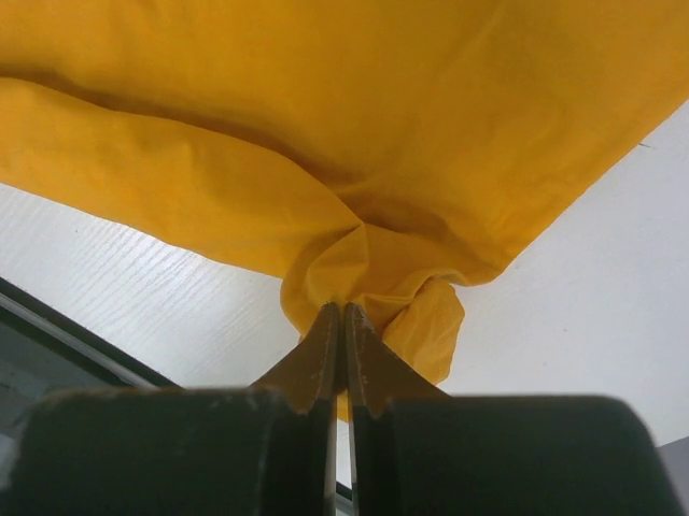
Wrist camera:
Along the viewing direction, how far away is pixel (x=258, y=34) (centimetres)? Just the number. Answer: 18.7
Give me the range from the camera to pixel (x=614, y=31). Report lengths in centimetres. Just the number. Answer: 18.0
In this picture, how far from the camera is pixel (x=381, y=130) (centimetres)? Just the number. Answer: 20.9
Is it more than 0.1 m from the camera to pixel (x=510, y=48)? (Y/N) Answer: Y
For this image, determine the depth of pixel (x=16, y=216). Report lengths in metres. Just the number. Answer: 0.247
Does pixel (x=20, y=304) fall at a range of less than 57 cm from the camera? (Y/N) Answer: Y
